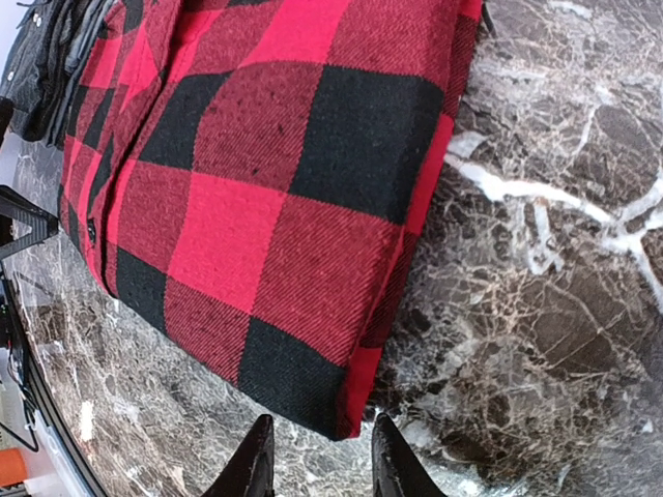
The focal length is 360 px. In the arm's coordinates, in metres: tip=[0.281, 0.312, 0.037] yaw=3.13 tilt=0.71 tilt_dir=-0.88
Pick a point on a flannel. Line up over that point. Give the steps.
Flannel: pixel (256, 145)
Going straight down, the gripper lands at: (332, 422)
Error right in the image ~ -0.021 m
Error up in the image ~ 0.085 m
Image right, in the arm's axes = (cos(yaw), sin(yaw)) = (cos(3.13), sin(3.13)) = (-1.000, 0.012)
Image up, in the arm's axes = (-sin(yaw), cos(yaw)) = (-0.012, -1.000)
Move = error right * image right + error up * image up = -0.021 * (-1.000, 0.012) + 0.085 * (-0.012, -1.000) = (0.020, -0.085) m
Goal = tip + move = (0.281, 0.312) + (0.020, -0.085) = (0.301, 0.227) m
Length of the move = sqrt(0.020**2 + (-0.085)**2) = 0.087 m
Lined up before the move (within 0.02 m)? 0.087 >= 0.02, so no
